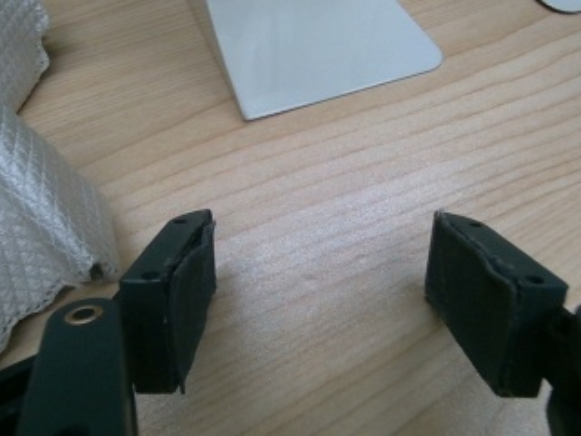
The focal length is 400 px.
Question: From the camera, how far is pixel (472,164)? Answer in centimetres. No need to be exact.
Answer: 13

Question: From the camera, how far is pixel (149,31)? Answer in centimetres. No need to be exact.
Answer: 16

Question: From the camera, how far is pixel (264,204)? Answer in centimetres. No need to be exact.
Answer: 12

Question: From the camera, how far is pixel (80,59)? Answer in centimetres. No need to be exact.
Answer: 15

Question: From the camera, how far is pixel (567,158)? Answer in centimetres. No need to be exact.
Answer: 13

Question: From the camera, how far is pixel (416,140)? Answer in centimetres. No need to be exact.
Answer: 13

